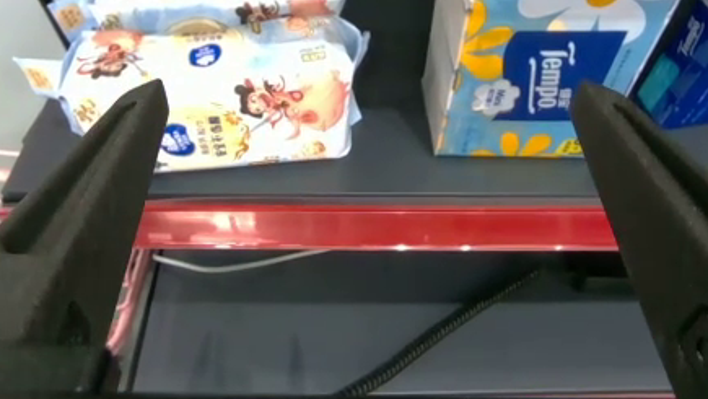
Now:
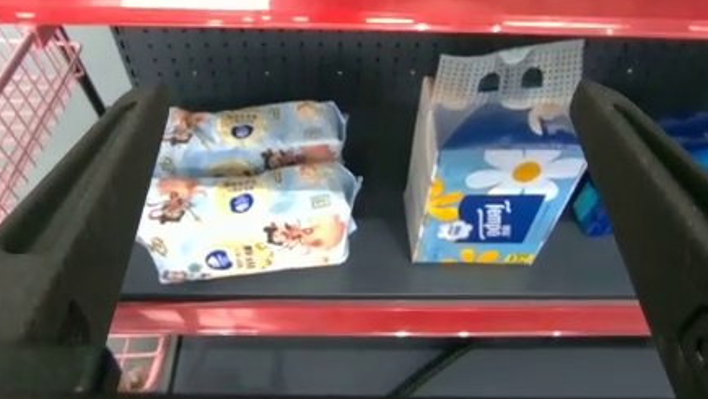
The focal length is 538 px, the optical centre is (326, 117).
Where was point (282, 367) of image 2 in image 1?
[271, 323]
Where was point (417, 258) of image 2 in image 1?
[441, 149]
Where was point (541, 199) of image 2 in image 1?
[619, 40]
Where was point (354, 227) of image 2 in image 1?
[357, 113]
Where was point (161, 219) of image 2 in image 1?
[94, 73]
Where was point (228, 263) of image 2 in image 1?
[189, 145]
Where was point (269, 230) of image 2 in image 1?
[242, 91]
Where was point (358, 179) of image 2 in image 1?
[365, 36]
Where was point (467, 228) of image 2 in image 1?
[513, 94]
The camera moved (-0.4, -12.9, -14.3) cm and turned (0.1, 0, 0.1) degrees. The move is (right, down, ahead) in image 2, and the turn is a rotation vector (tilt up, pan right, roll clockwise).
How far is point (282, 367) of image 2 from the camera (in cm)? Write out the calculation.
Match in image 1: (271, 323)
Lens distortion: small
Without the rotation = (271, 323) rotated by (-0.1, 0, -0.1) degrees = (271, 324)
Shift in y = 324 - 367 = -43 px
Pixels from centre = 324 - 117 = 207 px
Depth = (focal length * move down - pixels from centre * move ahead) / shift = (538 * (-12.9) - 207 * (-14.3)) / (-43) = (-6940.2 - (-2960.1)) / (-43) = -3980.1 / (-43) = 92.6 cm
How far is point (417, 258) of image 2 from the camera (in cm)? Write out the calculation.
Match in image 1: (441, 149)
Lens distortion: small
Without the rotation = (441, 149) rotated by (-0.1, 0, -0.1) degrees = (441, 150)
Shift in y = 150 - 258 = -108 px
Pixels from centre = 150 - 117 = 33 px
Depth = (focal length * move down - pixels from centre * move ahead) / shift = (538 * (-12.9) - 33 * (-14.3)) / (-108) = (-6940.2 - (-471.9)) / (-108) = -6468.3 / (-108) = 59.9 cm
